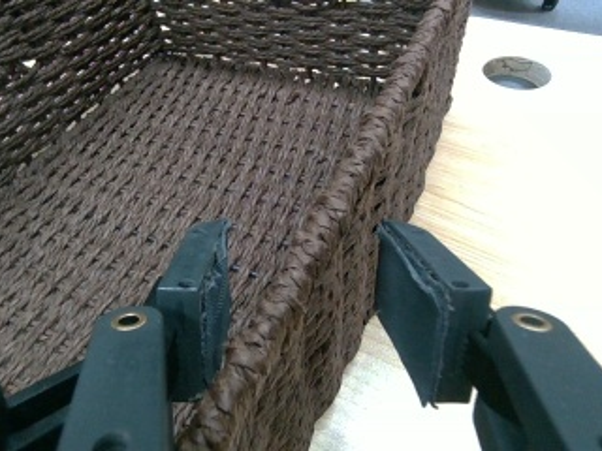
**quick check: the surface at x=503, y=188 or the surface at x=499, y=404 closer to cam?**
the surface at x=499, y=404

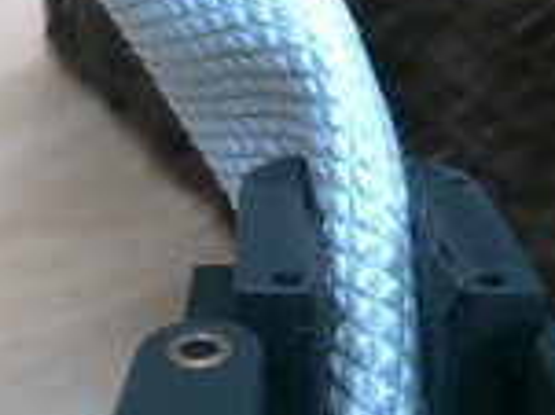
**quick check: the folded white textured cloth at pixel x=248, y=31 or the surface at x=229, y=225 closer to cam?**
the folded white textured cloth at pixel x=248, y=31

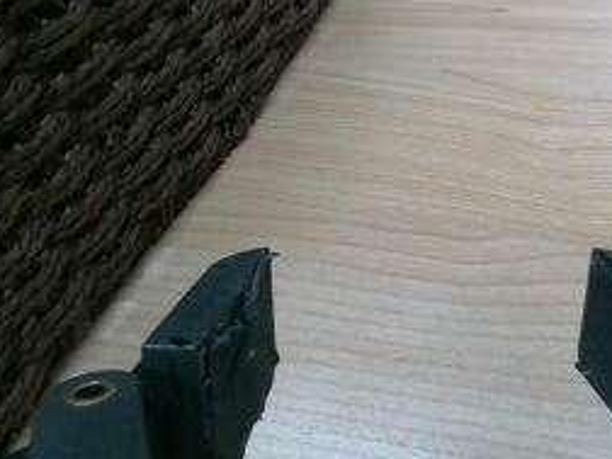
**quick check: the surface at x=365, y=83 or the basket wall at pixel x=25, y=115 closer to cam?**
the basket wall at pixel x=25, y=115

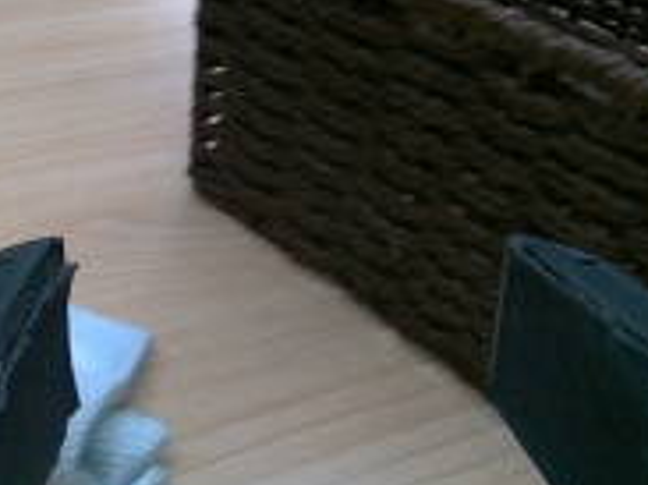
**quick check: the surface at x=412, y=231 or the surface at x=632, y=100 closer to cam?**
the surface at x=632, y=100

